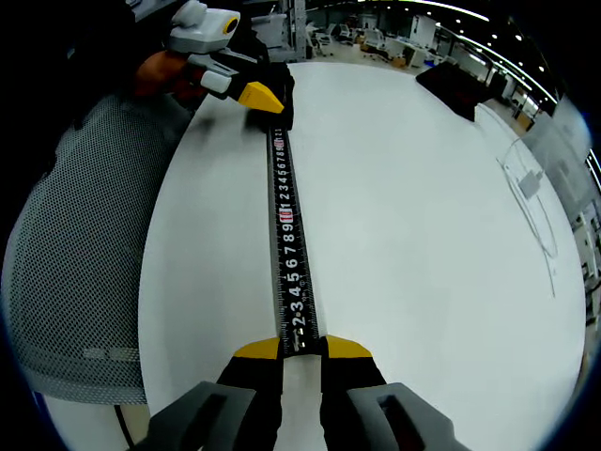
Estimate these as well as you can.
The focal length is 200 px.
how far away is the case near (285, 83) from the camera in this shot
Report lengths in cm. 19.3 centimetres
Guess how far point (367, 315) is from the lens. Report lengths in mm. 134 millimetres
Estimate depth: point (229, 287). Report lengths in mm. 143 millimetres
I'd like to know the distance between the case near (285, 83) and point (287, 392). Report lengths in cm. 31.5 centimetres
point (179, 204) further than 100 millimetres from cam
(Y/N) Y
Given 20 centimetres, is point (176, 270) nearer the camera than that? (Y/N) Y
